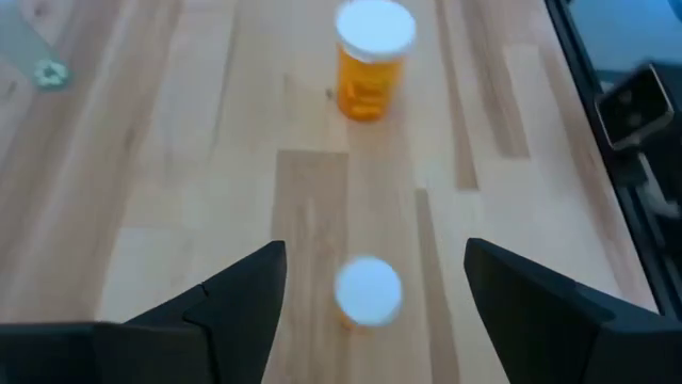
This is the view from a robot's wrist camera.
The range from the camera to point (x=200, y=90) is 24.7cm.
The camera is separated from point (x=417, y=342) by 18.9cm.
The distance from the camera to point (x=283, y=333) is 18.6cm.
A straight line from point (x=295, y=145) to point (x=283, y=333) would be 11.9cm long.
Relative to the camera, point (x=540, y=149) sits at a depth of 25.1cm.
